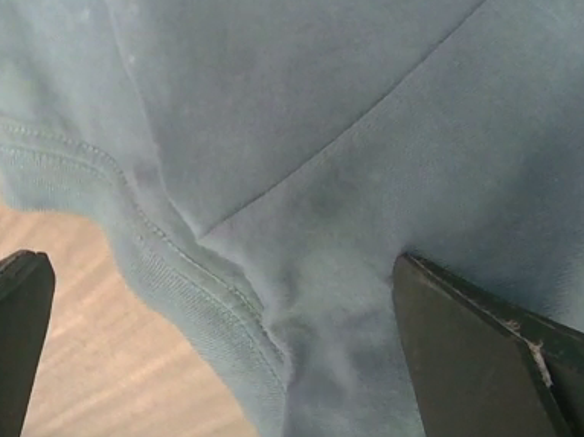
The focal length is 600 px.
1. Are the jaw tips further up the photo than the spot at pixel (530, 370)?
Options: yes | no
yes
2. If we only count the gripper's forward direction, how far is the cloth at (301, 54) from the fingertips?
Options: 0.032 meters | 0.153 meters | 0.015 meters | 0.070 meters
0.032 meters
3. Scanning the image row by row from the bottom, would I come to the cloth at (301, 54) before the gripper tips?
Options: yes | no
no
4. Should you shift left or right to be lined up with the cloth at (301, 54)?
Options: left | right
right
